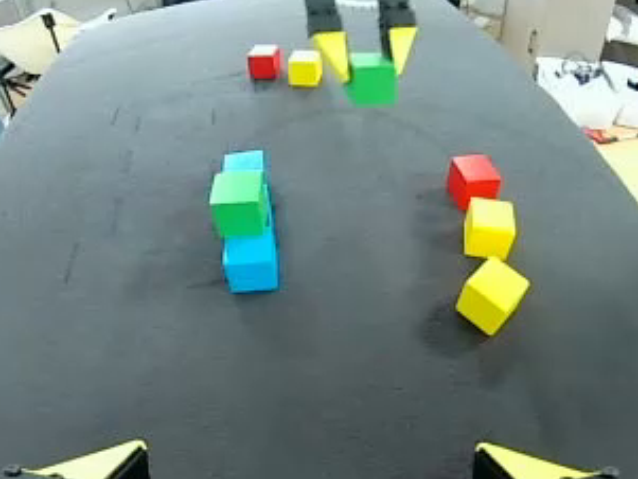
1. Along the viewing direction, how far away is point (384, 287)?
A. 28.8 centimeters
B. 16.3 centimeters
A. 28.8 centimeters
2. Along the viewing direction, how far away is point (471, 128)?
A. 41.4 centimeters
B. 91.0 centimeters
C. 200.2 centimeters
A. 41.4 centimeters
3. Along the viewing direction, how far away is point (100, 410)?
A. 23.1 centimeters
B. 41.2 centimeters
A. 23.1 centimeters
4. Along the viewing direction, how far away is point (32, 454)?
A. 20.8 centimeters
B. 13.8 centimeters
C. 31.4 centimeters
A. 20.8 centimeters
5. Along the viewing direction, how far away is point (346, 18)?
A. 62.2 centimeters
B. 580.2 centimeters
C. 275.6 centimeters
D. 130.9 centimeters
A. 62.2 centimeters
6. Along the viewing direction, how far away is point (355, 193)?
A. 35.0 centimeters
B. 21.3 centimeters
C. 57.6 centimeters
A. 35.0 centimeters
